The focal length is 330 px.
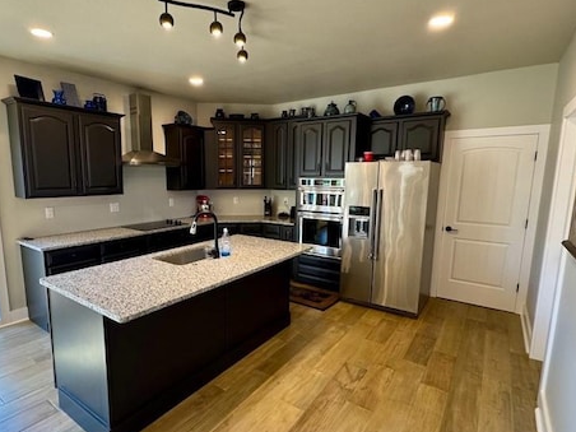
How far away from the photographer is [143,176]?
440 centimetres

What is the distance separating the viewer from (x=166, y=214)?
4.79m

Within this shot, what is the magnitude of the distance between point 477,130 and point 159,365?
13.5ft

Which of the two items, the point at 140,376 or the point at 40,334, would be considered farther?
the point at 40,334

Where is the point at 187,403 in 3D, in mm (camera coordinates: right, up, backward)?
(-708, -1308, -2186)

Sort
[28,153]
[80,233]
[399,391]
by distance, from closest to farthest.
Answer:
[399,391] → [28,153] → [80,233]

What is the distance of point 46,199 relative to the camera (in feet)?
11.0

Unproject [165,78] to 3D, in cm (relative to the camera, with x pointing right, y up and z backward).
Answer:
(-149, 163, -383)

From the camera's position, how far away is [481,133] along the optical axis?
409 cm

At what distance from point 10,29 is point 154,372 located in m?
2.86

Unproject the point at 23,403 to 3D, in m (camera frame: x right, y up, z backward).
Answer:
(-1.84, -1.30, -2.05)

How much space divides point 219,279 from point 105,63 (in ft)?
8.89

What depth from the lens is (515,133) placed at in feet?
12.9

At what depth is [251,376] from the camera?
8.34ft

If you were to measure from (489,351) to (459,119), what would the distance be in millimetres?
2588

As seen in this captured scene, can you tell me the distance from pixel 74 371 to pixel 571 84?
4.21 meters

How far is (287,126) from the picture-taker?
195 inches

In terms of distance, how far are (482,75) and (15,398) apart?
5355 mm

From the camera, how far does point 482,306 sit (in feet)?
13.8

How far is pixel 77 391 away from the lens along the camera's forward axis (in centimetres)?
193

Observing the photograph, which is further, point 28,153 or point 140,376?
point 28,153

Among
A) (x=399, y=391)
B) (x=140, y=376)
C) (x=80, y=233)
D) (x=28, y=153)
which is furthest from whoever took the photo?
(x=80, y=233)
